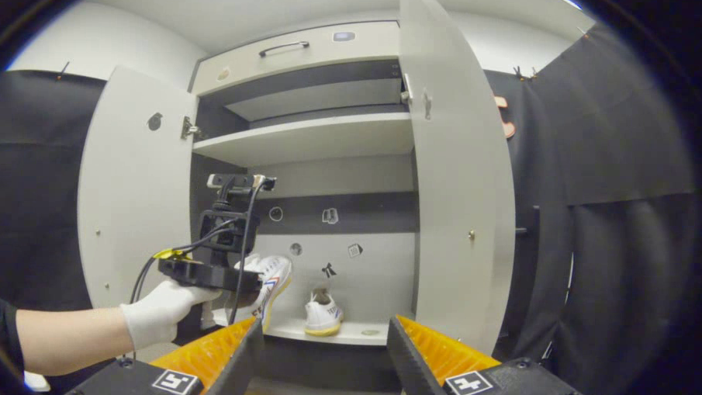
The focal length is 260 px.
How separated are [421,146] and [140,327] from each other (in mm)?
438

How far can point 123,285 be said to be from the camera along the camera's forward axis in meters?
0.252

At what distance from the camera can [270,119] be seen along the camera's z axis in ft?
2.440

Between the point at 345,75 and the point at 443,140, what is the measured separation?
15.23 inches

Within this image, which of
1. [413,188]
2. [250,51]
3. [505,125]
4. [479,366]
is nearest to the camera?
[479,366]

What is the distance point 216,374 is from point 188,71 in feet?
2.687

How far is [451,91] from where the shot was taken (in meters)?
0.191

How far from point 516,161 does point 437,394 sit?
110.0cm

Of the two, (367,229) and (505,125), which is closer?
(367,229)

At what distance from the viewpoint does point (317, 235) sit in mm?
696

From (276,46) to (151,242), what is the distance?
559 mm

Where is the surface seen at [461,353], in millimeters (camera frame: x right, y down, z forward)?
(55, 79, 86)

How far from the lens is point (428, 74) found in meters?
0.250

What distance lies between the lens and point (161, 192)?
38.4 centimetres

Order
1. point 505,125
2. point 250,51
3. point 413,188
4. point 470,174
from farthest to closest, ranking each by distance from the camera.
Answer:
point 505,125, point 413,188, point 250,51, point 470,174

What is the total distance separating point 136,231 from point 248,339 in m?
0.381

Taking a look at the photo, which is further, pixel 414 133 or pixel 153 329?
pixel 414 133

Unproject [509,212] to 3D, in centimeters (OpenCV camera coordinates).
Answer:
(9.6, 0.7, 12.7)

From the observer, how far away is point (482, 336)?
0.124 metres

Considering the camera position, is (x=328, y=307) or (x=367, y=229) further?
(x=367, y=229)

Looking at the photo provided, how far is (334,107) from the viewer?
0.704 m

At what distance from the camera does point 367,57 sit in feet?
1.449

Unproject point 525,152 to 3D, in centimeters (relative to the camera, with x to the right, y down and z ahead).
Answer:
(76.6, -24.7, 87.0)
